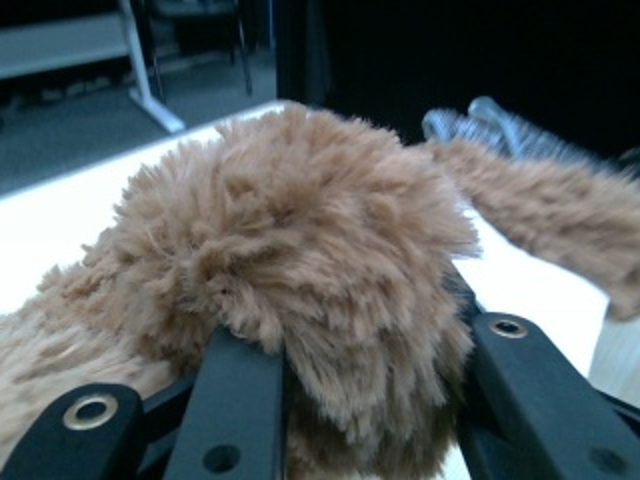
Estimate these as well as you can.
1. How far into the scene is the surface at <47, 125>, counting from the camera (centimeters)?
The surface at <47, 125> sits about 181.2 cm away.
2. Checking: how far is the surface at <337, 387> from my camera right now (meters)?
0.071 m.
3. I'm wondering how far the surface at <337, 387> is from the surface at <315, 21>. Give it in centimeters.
Just about 82.7 cm.
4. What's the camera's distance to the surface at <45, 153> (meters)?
It's about 1.638 m away.
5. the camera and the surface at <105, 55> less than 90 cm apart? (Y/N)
N
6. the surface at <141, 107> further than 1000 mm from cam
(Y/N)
Y
